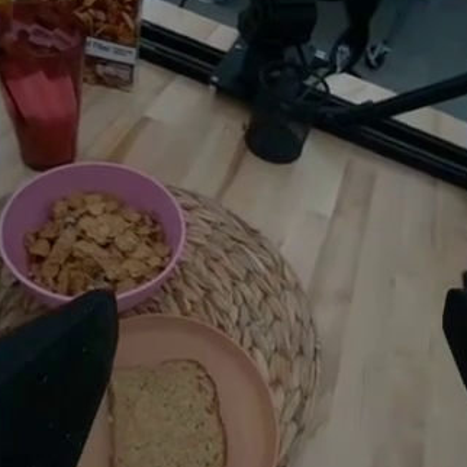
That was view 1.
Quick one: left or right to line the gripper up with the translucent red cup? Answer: left
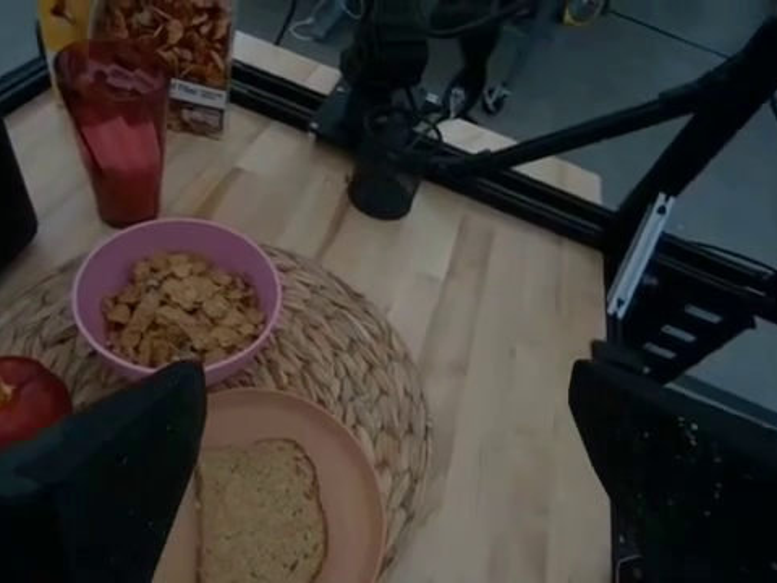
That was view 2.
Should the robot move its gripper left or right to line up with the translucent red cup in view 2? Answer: left
